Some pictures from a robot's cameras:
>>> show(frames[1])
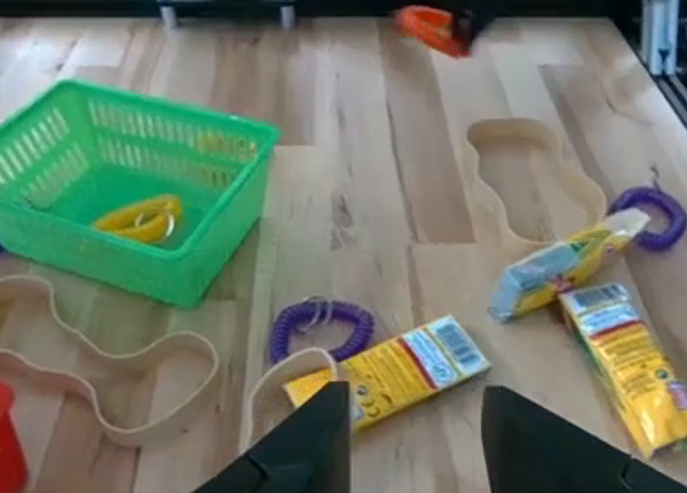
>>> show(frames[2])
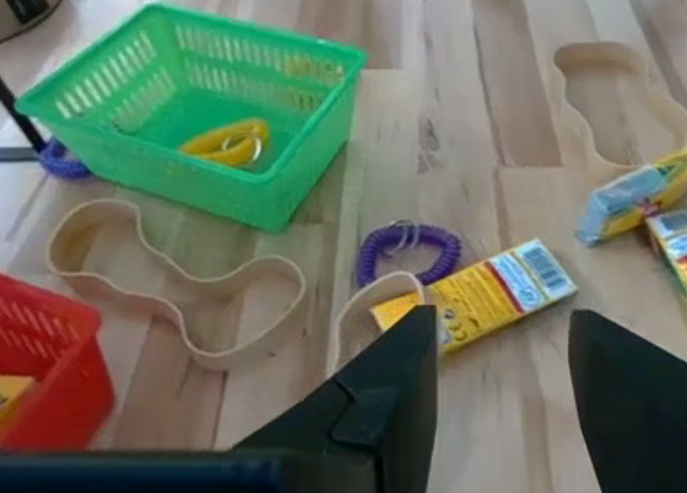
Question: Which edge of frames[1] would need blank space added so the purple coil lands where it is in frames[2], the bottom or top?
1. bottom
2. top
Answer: 1. bottom

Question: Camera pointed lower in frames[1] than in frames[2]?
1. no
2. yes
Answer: 1. no

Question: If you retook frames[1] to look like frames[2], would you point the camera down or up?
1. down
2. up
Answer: 1. down

